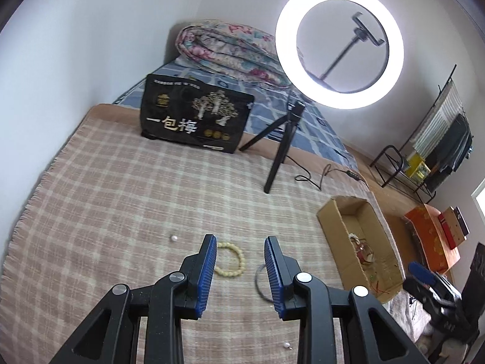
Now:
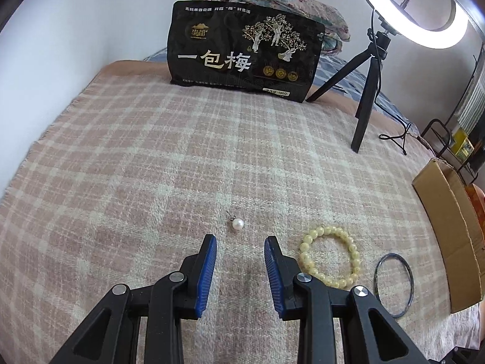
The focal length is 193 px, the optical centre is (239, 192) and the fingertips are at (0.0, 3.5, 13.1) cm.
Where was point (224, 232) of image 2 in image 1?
[168, 242]
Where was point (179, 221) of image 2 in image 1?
[145, 235]
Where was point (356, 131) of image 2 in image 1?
[269, 177]
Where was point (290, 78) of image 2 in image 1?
[224, 138]
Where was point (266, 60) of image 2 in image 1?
[207, 125]
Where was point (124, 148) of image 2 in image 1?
[113, 190]
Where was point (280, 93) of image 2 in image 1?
[216, 148]
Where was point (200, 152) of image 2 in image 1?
[157, 196]
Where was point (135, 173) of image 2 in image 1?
[122, 207]
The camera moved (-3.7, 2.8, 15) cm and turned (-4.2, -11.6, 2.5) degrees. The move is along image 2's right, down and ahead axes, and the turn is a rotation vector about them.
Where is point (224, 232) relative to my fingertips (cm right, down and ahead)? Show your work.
Match in image 1: (168, 242)
Lens distortion: too large to triangulate
Depth ≈ 14.1 cm
Right of the camera = (x − centre x) × depth ÷ focal length = (224 − 239) × 14.1 ÷ 193 = -1.1 cm
Down from the camera = (y − centre y) × depth ÷ focal length = (232 − 192) × 14.1 ÷ 193 = 2.9 cm
Offset = (right, down, depth) − fingertips = (-1.1, 2.9, 14.1) − (0.0, 3.5, 13.1) = (-1.1, -0.6, 1.0) cm
Is that point where the fingertips would close? maybe
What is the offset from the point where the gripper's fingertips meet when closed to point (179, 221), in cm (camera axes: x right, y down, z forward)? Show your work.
Match in image 1: (145, 235)
Lens distortion: too large to triangulate
Depth ≈ 13.9 cm
Right of the camera ≈ -4.5 cm
Down from the camera ≈ 2.2 cm
Offset = (right, down, depth) − fingertips = (-4.5, 2.2, 13.9) − (0.0, 3.5, 13.1) = (-4.5, -1.3, 0.8) cm
Is that point where the fingertips would close? maybe
